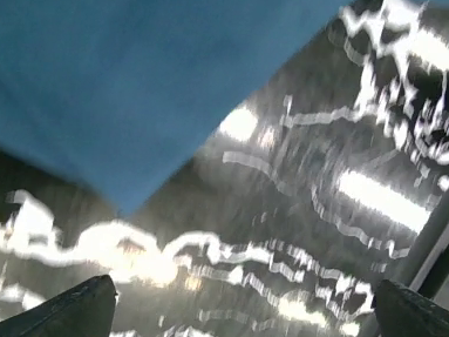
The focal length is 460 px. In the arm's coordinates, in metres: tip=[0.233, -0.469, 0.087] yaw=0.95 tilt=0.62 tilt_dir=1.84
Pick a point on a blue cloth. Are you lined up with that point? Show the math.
Blue cloth: at (94, 58)
Where the gripper would land, going straight down: (184, 214)
Error right in the picture: about -0.033 m
Error up in the picture: about 0.067 m
Picture right, in the arm's axes = (cos(yaw), sin(yaw)) = (cos(0.95), sin(0.95)) = (0.582, 0.813)
Picture up, in the arm's axes = (-sin(yaw), cos(yaw)) = (-0.813, 0.582)
Move = error right * picture right + error up * picture up = -0.033 * (0.582, 0.813) + 0.067 * (-0.813, 0.582) = (-0.074, 0.012) m
New position = tip + move = (0.233, -0.469) + (-0.074, 0.012) = (0.159, -0.457) m
Length of the move = sqrt((-0.074)^2 + 0.012^2) = 0.075 m
Lined up (within 0.02 m)? 0.075 >= 0.02, so no
